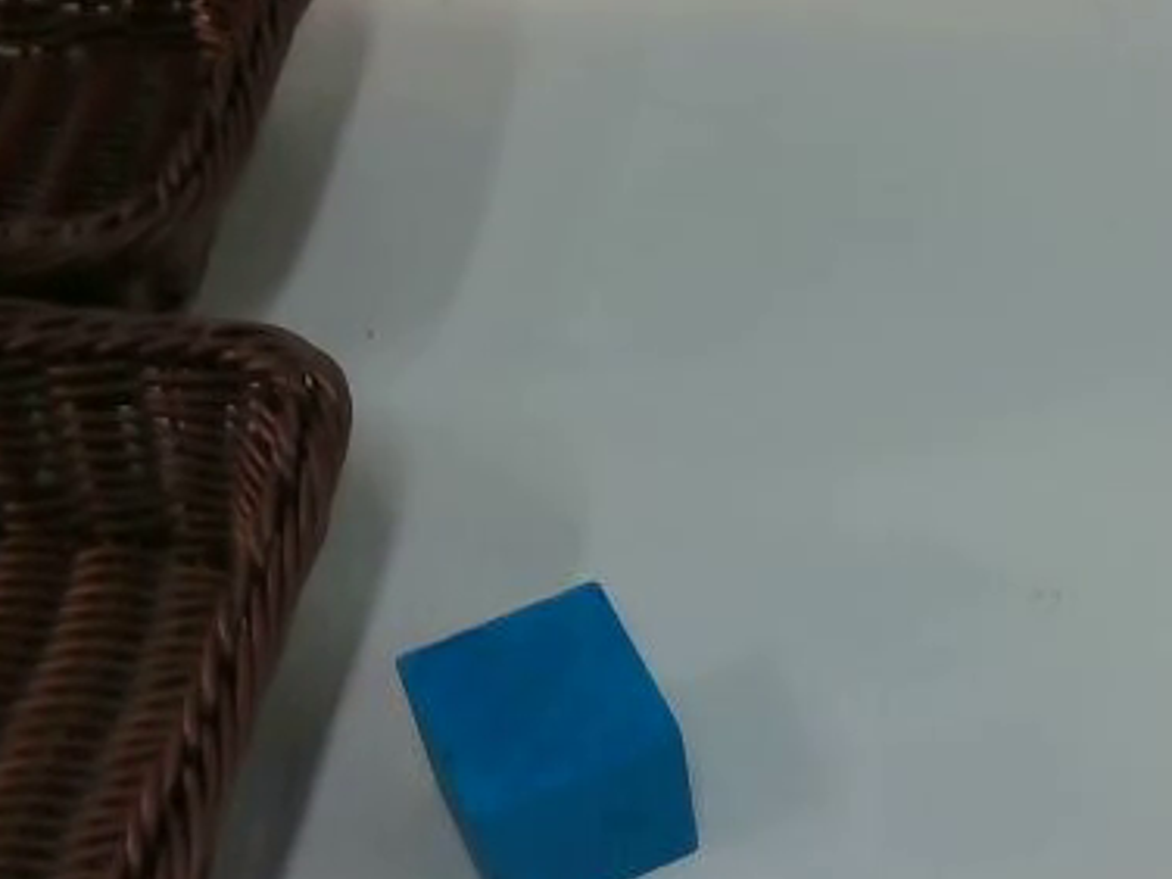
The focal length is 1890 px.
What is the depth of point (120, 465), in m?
0.482
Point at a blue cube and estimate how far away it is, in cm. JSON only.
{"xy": [550, 752], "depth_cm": 40.6}
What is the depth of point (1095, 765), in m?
0.462
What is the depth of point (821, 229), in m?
0.590
